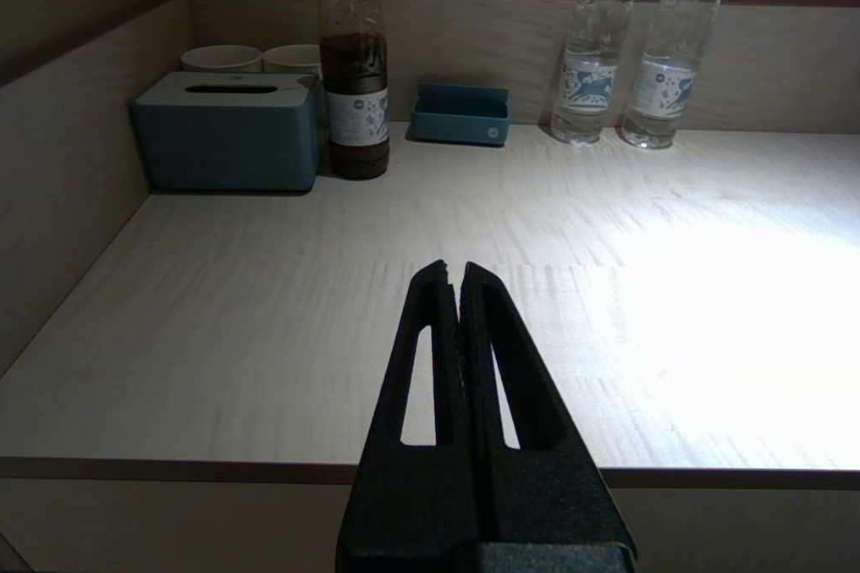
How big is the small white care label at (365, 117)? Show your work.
Actual size ≈ 5.9 cm
Edges: (329, 119), (388, 117)
Size in the image = √((388 − 329)² + (119 − 117)²) = 59 px
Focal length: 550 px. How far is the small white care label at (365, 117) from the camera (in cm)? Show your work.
Distance from the camera = focal length × actual size / size in the image = 550 × 5.9 / 59 = 55.0 cm
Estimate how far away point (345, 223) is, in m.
0.514
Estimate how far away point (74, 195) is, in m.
0.430
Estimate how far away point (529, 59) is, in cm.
67.3
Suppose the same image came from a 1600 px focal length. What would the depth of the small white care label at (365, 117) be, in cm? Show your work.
Distance from the camera = focal length × actual size / size in the image = 1600 × 5.9 / 59 = 160.0 cm
